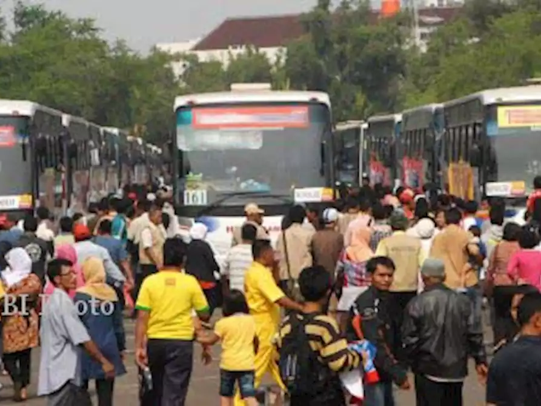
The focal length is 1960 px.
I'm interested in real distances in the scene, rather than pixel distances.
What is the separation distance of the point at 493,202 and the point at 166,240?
27.7 feet

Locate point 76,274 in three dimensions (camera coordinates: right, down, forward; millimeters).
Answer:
(-1565, 580, 15794)

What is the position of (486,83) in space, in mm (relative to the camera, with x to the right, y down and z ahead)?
(7945, -4385, 72079)

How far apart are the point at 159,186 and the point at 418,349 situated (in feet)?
114

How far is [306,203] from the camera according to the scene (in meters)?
26.8

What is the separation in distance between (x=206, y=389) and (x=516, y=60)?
52.0m

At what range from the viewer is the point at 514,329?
17.3 meters

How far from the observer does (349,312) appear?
14.5 metres

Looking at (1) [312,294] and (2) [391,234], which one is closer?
(1) [312,294]

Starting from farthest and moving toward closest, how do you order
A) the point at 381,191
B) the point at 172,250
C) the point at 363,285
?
the point at 381,191 > the point at 363,285 > the point at 172,250

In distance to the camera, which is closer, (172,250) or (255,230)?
(172,250)

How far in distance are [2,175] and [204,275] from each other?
818cm

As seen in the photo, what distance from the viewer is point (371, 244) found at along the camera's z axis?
1978cm

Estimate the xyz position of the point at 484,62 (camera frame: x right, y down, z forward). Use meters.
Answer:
(8.01, -5.28, 73.33)

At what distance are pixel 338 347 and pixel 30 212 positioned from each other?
17.2 m

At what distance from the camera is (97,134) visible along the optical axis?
168 ft

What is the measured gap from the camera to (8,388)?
810 inches

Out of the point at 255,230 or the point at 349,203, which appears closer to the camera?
the point at 255,230

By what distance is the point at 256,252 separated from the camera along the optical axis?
15359 millimetres

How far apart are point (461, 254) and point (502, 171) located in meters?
9.03

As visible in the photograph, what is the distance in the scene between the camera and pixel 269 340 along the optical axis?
15172 mm

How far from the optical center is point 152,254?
2403 cm

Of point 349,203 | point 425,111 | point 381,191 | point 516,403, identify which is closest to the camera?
point 516,403
